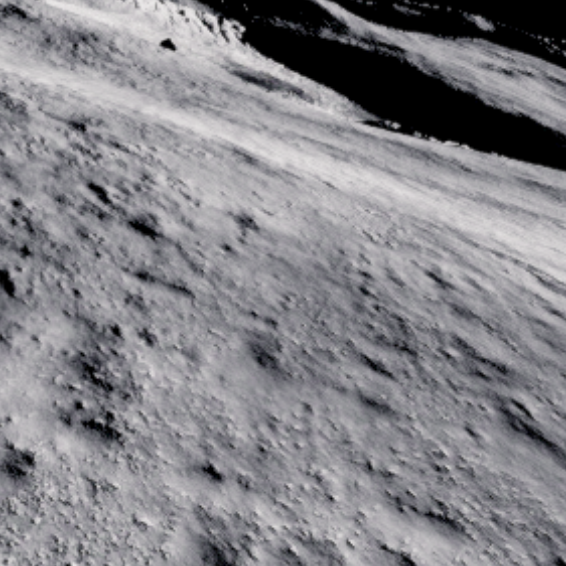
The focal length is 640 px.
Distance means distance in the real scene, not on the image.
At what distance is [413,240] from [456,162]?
3972 centimetres

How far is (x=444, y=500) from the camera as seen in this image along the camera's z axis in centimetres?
816

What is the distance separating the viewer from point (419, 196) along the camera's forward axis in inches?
1247

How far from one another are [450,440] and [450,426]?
1.20 feet

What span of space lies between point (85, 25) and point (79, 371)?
7499cm

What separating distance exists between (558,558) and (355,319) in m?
5.41

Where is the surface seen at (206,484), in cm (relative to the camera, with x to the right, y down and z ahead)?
(-85, 217, 734)

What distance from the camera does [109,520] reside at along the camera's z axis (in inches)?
256

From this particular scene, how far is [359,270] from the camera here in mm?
14682

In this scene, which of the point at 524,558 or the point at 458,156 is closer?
the point at 524,558

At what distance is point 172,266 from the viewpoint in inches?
480

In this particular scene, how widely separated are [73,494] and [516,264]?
52.1ft

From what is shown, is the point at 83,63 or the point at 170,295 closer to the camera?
the point at 170,295

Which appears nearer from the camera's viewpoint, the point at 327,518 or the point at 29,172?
the point at 327,518

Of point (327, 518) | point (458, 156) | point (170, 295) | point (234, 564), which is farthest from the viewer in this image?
point (458, 156)

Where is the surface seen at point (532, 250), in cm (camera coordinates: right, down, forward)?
(891, -126, 2314)

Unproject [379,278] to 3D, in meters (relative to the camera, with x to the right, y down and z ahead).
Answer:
(2.16, -0.16, 14.56)

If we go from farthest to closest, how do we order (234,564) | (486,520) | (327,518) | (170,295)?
(170,295) > (486,520) > (327,518) > (234,564)

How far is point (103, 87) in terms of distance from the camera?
41222mm

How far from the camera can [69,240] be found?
12.0 metres

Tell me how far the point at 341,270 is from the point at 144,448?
766cm

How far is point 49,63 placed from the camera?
4986 centimetres

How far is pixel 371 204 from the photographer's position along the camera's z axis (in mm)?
22217
